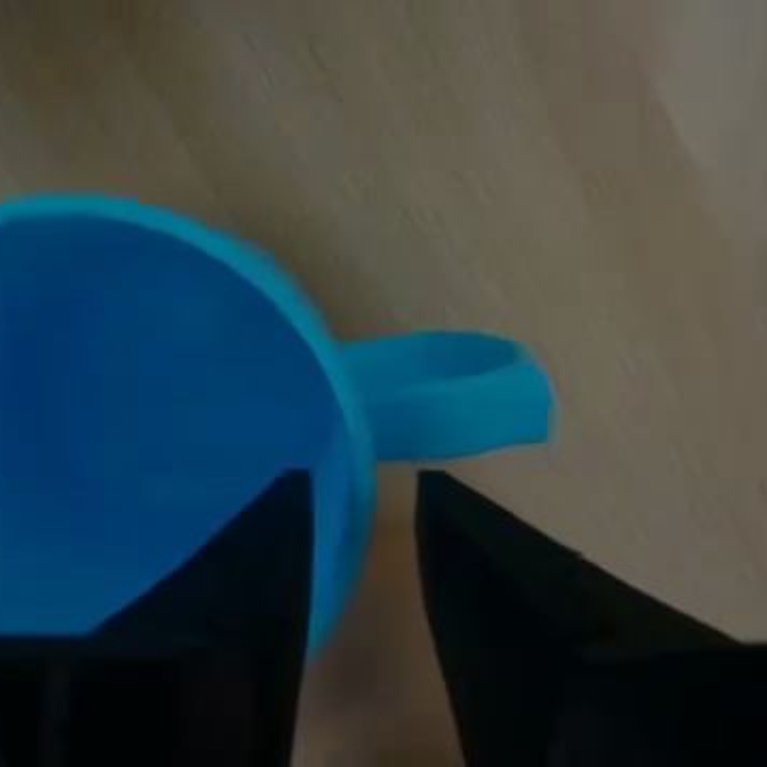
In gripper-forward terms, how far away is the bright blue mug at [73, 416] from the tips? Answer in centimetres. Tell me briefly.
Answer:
3.3 centimetres in the pointing direction.
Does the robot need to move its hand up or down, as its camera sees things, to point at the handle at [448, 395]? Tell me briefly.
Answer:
The gripper should go up.
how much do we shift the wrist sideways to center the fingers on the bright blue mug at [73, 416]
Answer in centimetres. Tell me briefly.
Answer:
5.9 centimetres to the left, approximately.
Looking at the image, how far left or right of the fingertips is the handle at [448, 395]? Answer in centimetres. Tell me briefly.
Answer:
Should be 1.1 centimetres to the right.
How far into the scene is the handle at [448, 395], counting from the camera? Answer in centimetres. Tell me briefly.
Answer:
Approximately 10.7 centimetres.
